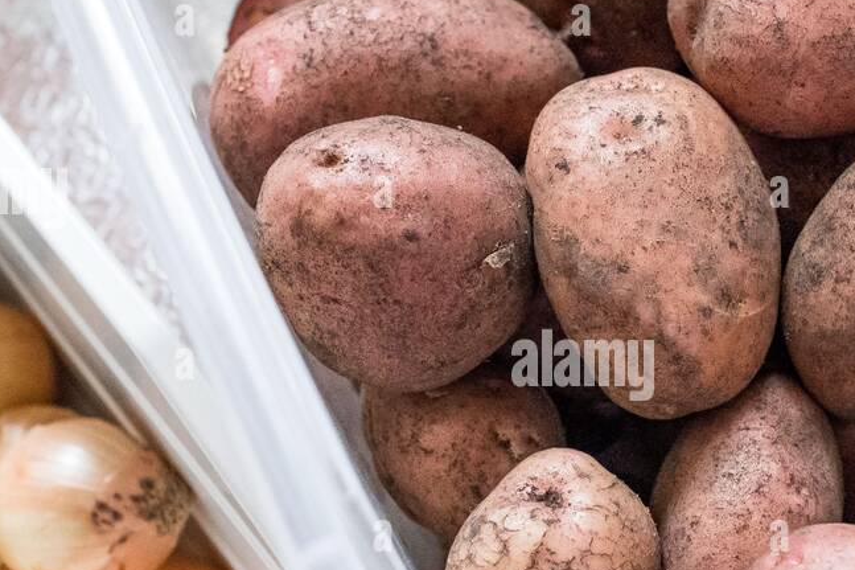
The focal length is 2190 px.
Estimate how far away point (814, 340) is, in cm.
62.7
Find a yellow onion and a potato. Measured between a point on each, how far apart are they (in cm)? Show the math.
Yellow onion: pixel (83, 508), depth ≈ 70.1 cm
Potato: pixel (383, 69), depth ≈ 64.6 cm
Offset across the image ≈ 16.6 cm
Depth offset = 70.1 - 64.6 = 5.5 cm
Straight-line distance = √(offset across the image² + depth offset²) = √(16.6² + 5.5²) = 17.5 cm
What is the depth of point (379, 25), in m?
0.647
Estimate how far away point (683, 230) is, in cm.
60.8
